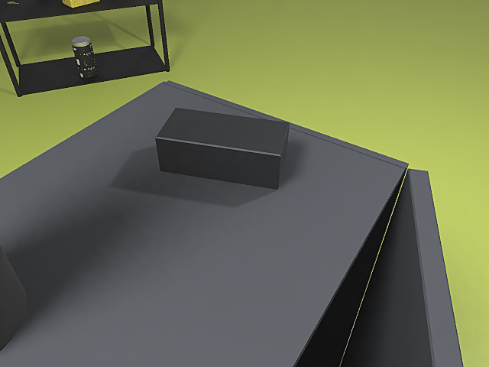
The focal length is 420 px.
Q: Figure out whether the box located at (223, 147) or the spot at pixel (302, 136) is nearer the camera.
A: The box located at (223, 147)
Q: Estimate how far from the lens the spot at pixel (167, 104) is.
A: Roughly 36.7 cm
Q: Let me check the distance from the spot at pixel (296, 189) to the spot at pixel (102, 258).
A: Roughly 13.0 cm
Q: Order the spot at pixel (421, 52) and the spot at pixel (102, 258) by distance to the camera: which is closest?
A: The spot at pixel (102, 258)
